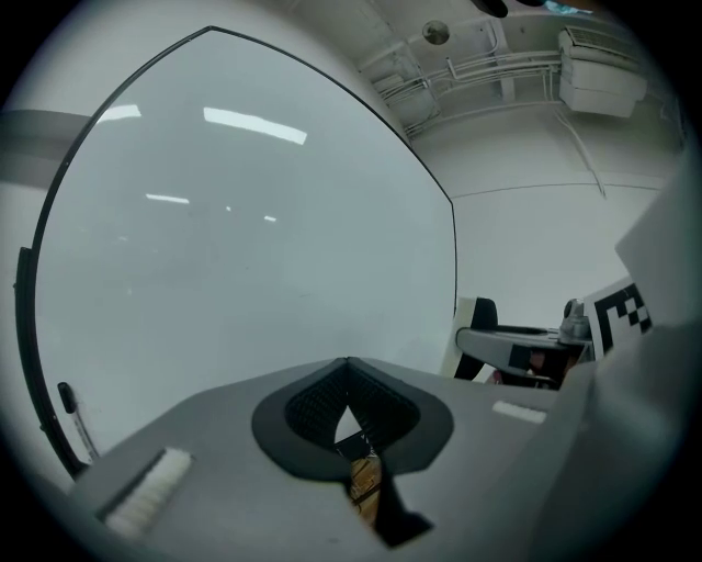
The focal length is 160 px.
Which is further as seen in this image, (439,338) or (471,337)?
(439,338)

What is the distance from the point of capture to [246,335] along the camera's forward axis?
18.2cm

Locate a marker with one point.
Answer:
(72, 422)

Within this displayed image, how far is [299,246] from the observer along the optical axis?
23.5 centimetres

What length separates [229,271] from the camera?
17.4 cm

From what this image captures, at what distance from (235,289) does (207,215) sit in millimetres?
97

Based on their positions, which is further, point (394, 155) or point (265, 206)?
point (394, 155)

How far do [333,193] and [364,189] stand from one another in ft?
0.296

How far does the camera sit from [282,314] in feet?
0.705

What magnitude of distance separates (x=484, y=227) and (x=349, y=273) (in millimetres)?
1496

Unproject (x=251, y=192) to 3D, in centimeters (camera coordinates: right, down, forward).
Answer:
(-13.2, -11.7, 18.9)

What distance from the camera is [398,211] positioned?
0.413m

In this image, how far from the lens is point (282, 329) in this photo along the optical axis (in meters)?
0.213

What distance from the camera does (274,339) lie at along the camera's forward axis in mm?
205

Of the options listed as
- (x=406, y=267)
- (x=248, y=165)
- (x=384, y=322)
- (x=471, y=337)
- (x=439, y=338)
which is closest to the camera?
(x=471, y=337)

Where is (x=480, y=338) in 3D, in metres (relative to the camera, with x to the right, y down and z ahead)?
(0.115, 0.052, 0.119)

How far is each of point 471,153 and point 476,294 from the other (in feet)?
4.652

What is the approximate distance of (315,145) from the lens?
0.831 ft
